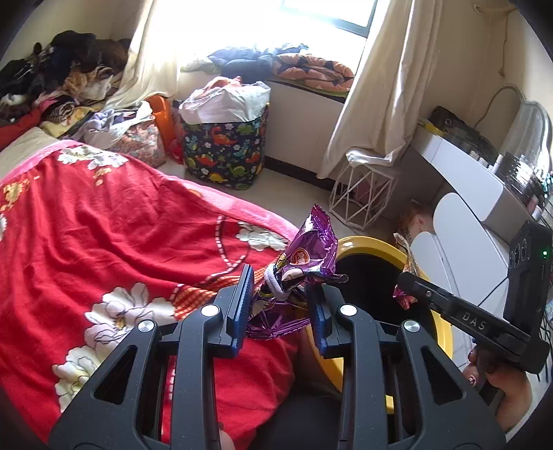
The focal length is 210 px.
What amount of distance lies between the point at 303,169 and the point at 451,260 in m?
1.20

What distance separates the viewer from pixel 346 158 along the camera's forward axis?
123.1 cm

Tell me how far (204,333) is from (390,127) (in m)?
1.24

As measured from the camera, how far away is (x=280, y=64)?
3.750 ft

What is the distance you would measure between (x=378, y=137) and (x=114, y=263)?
1320mm

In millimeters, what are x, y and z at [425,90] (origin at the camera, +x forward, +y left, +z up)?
(913, -955, 824)

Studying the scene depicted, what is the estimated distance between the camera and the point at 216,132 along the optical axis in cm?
101.7

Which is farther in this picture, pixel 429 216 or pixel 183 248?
pixel 429 216

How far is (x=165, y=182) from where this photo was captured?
307mm

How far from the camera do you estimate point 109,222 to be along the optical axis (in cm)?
24.4

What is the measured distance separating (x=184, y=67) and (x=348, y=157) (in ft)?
4.60

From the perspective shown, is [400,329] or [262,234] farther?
[262,234]

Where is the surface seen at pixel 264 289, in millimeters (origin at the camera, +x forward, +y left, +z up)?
(107, 6, -36)

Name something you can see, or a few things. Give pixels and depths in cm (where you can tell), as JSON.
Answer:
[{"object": "dinosaur-print basket", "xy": [225, 149], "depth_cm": 108.6}, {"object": "crumpled purple foil snack bag", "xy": [307, 255], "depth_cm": 10.2}, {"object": "yellow-rimmed bin", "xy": [366, 244], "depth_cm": 32.1}, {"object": "white wire stool", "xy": [363, 194]}, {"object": "red flowered blanket", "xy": [121, 235], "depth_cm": 24.0}]

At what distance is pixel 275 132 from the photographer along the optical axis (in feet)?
4.58

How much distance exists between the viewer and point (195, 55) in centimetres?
125.8

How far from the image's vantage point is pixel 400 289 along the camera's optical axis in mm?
177

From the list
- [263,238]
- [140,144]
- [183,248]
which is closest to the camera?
[183,248]
